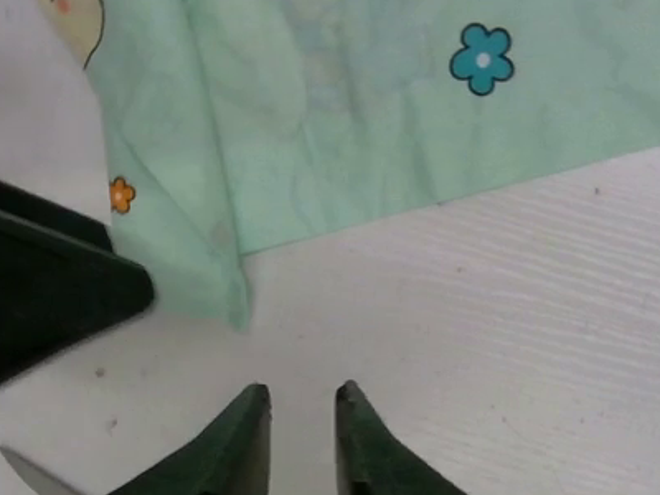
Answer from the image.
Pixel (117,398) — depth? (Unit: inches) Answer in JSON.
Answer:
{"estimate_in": 12.5}
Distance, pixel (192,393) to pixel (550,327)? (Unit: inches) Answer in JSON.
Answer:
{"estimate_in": 6.5}
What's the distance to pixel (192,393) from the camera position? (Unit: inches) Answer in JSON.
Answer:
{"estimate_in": 12.1}
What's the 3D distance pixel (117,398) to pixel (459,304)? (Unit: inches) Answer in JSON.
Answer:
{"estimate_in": 6.8}
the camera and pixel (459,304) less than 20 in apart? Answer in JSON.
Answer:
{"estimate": true}
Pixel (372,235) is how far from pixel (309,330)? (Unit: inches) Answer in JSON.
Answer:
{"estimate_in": 2.0}
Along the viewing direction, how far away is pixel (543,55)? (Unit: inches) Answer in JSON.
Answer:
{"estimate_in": 10.0}
